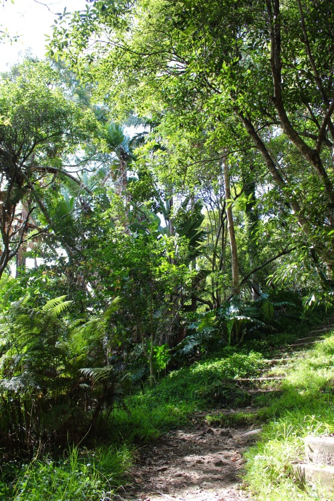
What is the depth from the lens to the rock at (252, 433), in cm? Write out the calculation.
Edges: (241, 435), (261, 430)
Physical span across the line of sight ≈ 26.3 cm
Span in pixels = √((261 - 241)² + (435 - 430)²) = 21 px
Focal length ≈ 380 px
Depth = focal length × physical span / span in pixels = 380 × 26.3 / 21 = 475.9 cm
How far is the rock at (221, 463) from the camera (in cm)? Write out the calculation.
Edges: (213, 462), (228, 462)
Physical span across the line of sight ≈ 16.9 cm
Span in pixels = 228 - 213 = 15 px
Depth = focal length × physical span / span in pixels = 380 × 16.9 / 15 = 428.1 cm
